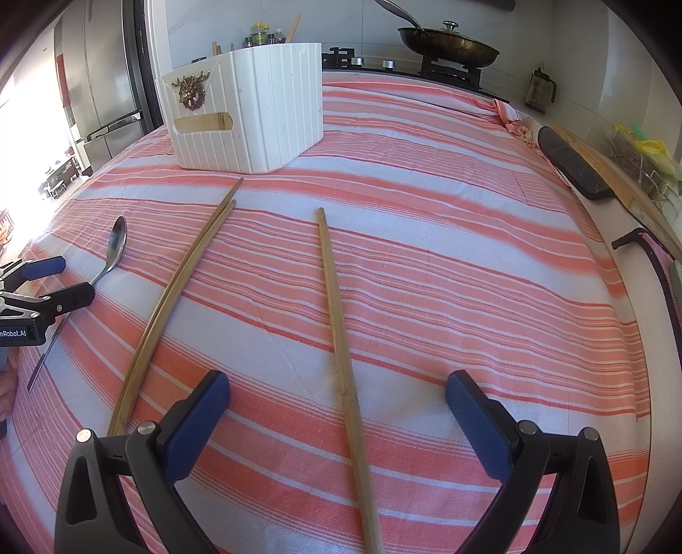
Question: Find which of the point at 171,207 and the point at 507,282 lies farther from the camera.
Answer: The point at 171,207

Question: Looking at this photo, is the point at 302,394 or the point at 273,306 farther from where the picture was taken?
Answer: The point at 273,306

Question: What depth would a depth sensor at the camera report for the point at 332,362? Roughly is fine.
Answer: 115 mm

